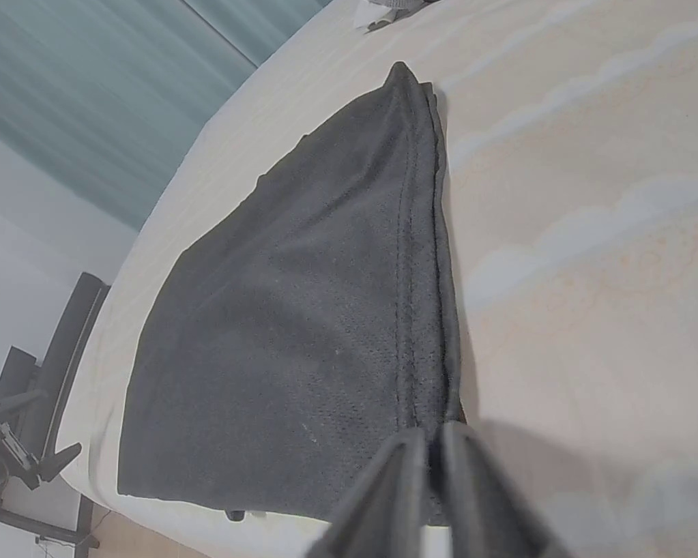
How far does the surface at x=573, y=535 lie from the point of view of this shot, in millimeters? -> 64 millimeters
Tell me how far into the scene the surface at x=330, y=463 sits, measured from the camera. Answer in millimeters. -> 108 millimeters
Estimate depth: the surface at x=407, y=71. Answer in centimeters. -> 19 centimeters
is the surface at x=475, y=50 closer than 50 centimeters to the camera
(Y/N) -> Y
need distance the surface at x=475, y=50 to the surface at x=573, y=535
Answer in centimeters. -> 25 centimeters
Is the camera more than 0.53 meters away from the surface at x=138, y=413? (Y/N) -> N
